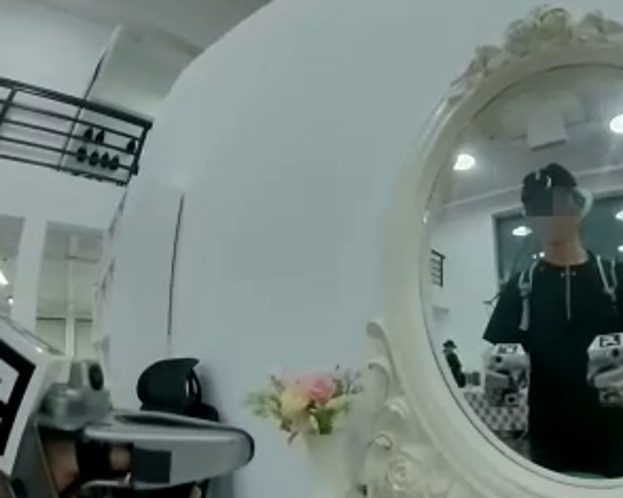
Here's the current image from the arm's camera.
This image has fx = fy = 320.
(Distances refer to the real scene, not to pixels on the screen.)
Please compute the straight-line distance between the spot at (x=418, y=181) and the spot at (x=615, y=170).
Somewhere around 27.9 centimetres.

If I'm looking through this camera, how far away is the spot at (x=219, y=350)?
Estimated at 96.4 centimetres.

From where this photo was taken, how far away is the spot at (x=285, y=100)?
About 101.1 centimetres from the camera.

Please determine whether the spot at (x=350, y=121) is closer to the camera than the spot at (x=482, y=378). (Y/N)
N

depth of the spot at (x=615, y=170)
It's about 29.5 centimetres away.

